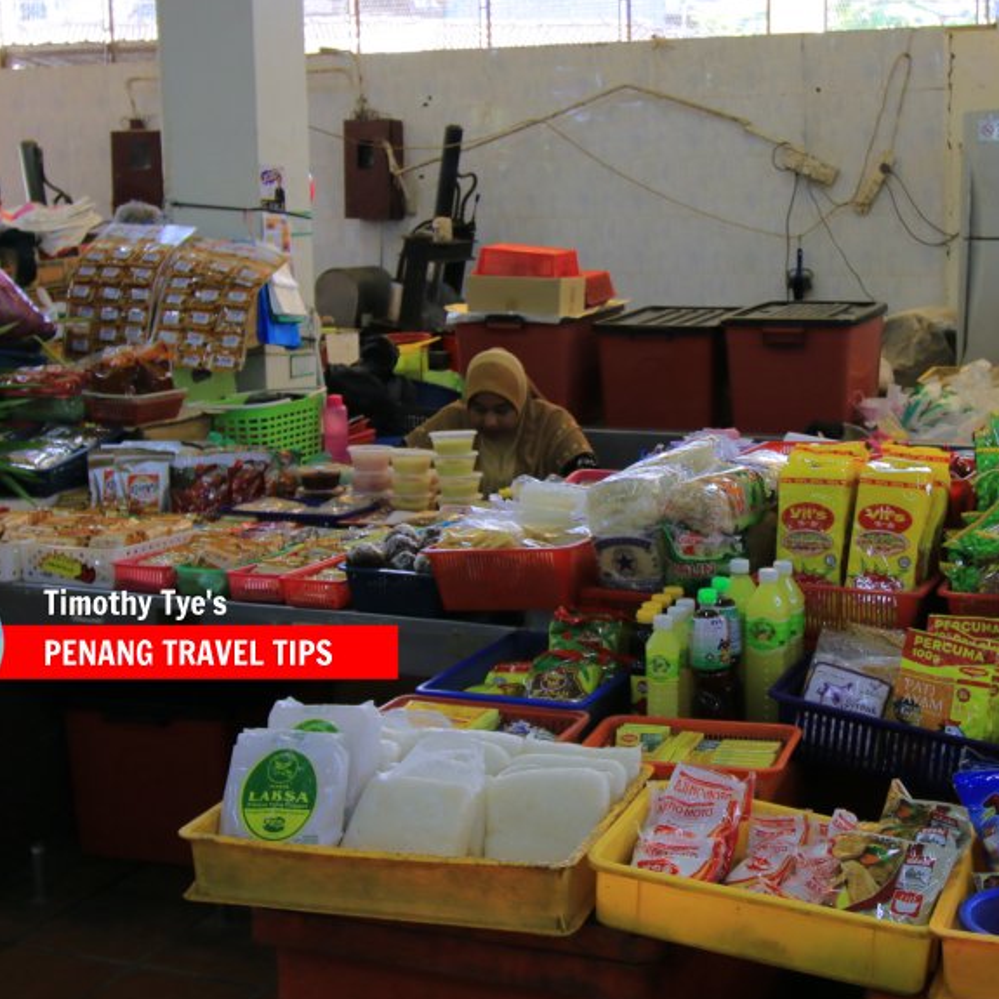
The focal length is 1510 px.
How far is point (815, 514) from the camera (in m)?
3.098
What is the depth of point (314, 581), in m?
3.537
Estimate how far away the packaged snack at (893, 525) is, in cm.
306.1
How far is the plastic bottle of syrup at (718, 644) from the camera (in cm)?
284.0
